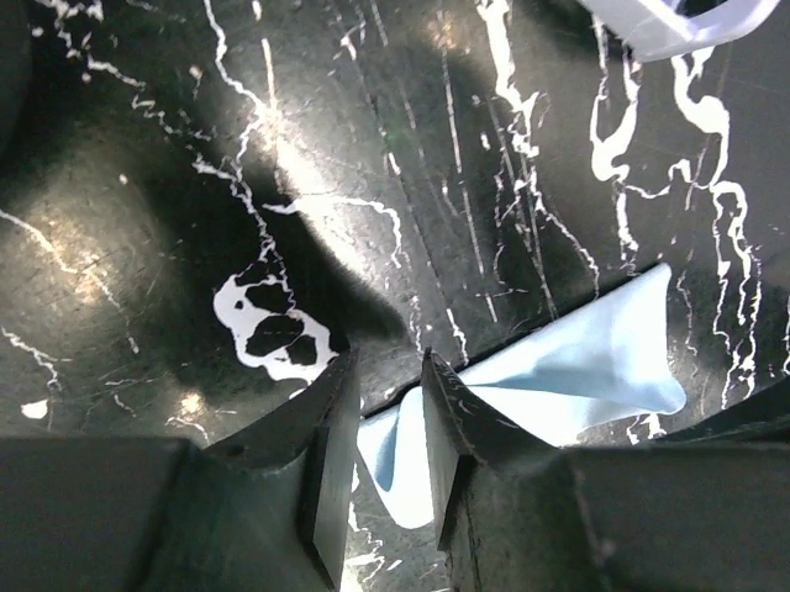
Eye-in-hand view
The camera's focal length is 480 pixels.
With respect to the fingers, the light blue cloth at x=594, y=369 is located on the right.
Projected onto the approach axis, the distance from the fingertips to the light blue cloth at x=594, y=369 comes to 2.5 cm.
